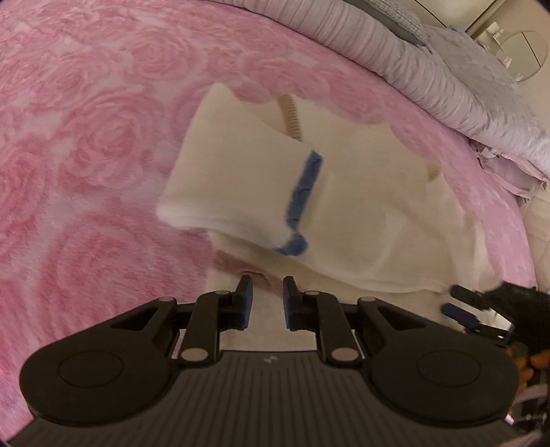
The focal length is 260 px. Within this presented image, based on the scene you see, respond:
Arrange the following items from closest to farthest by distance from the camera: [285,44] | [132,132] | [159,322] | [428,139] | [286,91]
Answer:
[159,322] < [132,132] < [286,91] < [285,44] < [428,139]

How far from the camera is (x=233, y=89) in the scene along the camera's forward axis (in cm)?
27.7

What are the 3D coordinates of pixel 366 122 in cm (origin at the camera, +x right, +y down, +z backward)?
(15.2, -15.1, -36.2)

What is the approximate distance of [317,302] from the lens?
97mm

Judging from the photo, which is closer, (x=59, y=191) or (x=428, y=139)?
(x=59, y=191)

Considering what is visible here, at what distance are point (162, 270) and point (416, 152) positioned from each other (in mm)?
434

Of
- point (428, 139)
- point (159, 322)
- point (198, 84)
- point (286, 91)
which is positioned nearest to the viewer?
point (159, 322)

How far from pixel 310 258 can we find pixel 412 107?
0.50 metres

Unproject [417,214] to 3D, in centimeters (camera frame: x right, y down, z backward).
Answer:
(21.0, -0.6, -32.1)

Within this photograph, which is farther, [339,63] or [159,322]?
[339,63]

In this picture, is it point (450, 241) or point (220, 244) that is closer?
point (220, 244)

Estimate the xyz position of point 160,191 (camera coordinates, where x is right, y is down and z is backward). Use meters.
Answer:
(-0.091, -0.023, -0.197)

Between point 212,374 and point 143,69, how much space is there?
0.32m

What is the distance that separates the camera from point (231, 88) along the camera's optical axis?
0.28 metres

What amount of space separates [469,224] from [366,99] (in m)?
0.30

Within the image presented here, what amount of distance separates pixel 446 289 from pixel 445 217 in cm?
13.4

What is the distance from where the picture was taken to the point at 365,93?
402mm

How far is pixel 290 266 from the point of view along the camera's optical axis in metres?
0.19

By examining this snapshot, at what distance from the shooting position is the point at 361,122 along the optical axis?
1.169 feet

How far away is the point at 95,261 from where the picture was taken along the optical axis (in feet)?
0.50

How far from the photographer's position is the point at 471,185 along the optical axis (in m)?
0.47

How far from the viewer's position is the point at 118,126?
0.20 metres

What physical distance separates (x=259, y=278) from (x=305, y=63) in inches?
14.12
